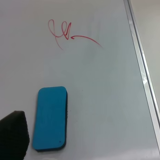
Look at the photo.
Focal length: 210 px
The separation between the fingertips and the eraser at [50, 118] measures 0.295 meters.
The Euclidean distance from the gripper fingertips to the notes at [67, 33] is 0.447 meters.
